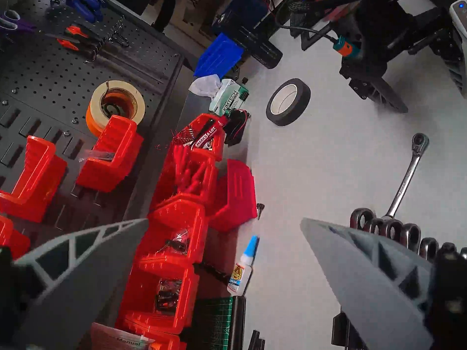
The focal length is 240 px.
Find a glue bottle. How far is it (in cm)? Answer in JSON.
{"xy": [242, 271], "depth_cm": 40.9}
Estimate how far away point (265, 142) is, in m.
0.564
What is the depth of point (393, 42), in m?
0.218
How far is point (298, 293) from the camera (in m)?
0.324
